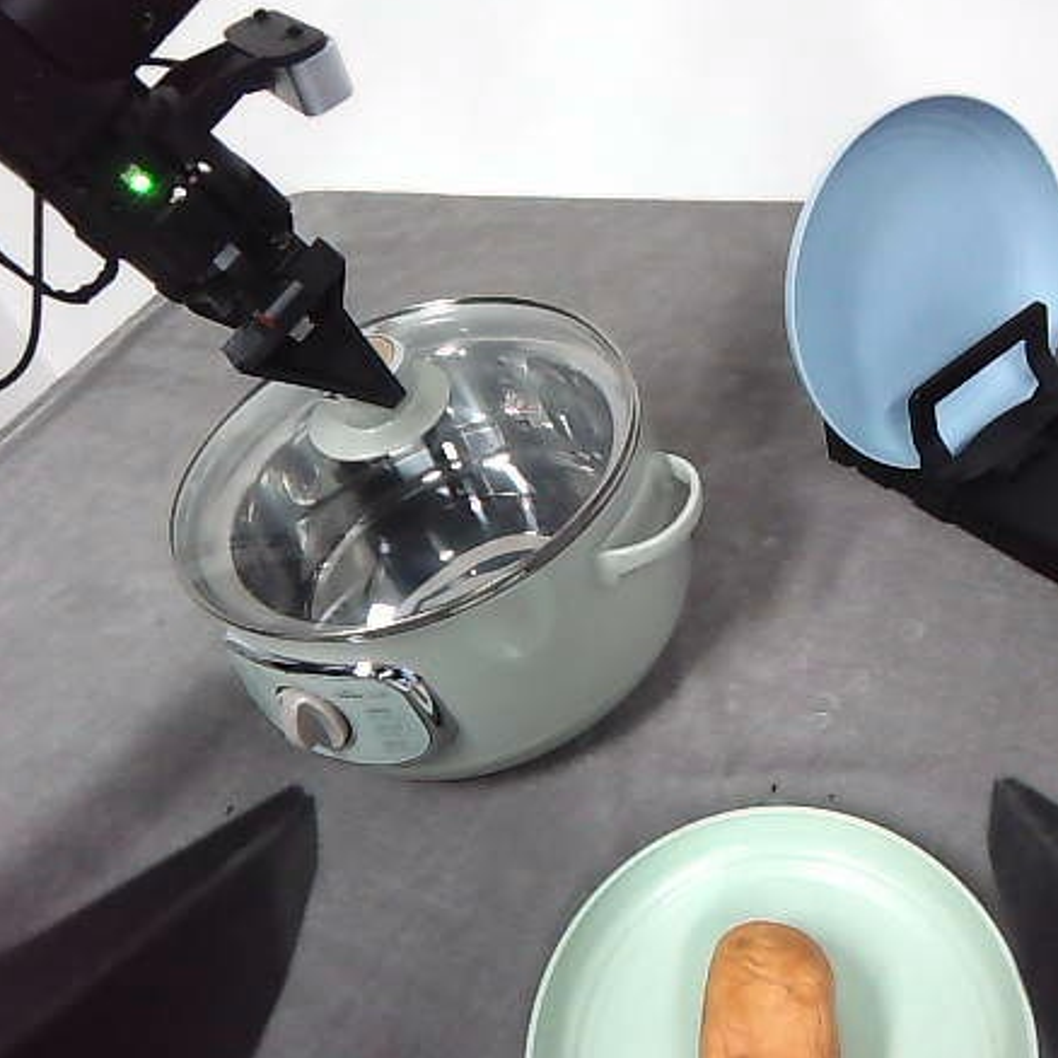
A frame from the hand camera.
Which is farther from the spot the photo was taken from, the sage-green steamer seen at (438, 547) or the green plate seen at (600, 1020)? The sage-green steamer.
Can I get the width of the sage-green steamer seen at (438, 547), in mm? About 228mm.
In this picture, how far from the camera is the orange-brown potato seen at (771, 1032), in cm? About 40.4cm.
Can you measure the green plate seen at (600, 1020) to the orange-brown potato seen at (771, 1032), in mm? About 93mm.
